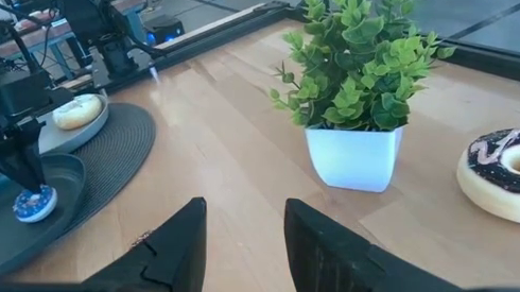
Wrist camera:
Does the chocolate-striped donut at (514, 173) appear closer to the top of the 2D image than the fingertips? Yes.
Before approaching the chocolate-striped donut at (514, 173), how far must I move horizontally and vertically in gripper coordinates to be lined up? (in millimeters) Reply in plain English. The sideways and vertical offset from the gripper's axis to the chocolate-striped donut at (514, 173) is 187 millimeters right and 31 millimeters down.
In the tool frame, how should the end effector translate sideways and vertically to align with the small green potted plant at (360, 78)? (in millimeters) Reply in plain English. The alignment correction needed for the small green potted plant at (360, 78) in the tool frame is 84 millimeters right and 28 millimeters up.
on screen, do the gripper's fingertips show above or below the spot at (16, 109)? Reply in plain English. In the picture, the gripper's fingertips are below the spot at (16, 109).
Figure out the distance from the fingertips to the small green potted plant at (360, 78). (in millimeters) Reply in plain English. The separation between the fingertips and the small green potted plant at (360, 78) measures 163 millimeters.
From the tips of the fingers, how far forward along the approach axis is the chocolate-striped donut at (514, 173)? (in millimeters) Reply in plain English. Moving straight along its axis, the tool tip reaches the level of the chocolate-striped donut at (514, 173) after 114 millimeters.
